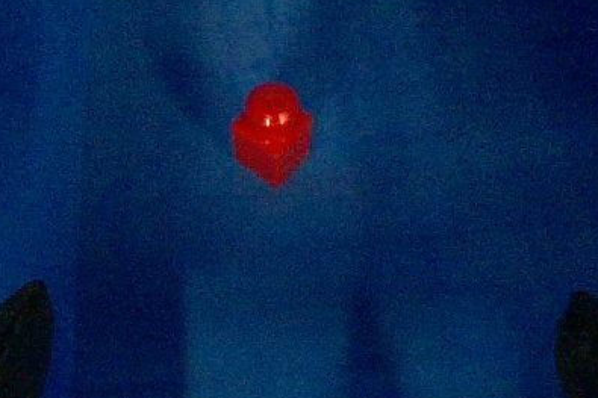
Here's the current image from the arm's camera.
The small red block is located 20.3 cm from the end effector's fingertips.
